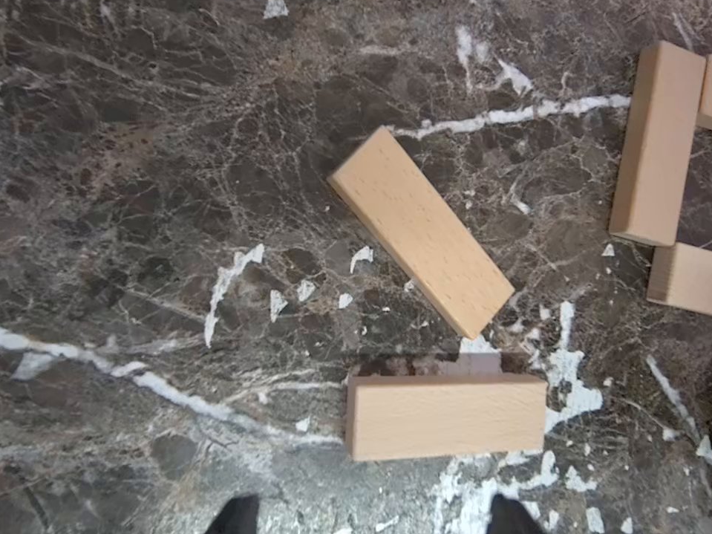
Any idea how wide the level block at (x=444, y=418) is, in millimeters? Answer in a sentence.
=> The span of the level block at (x=444, y=418) from edge to edge is 33 mm.
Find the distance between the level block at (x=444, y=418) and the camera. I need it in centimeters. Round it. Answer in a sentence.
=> The level block at (x=444, y=418) is at a depth of 21 cm.
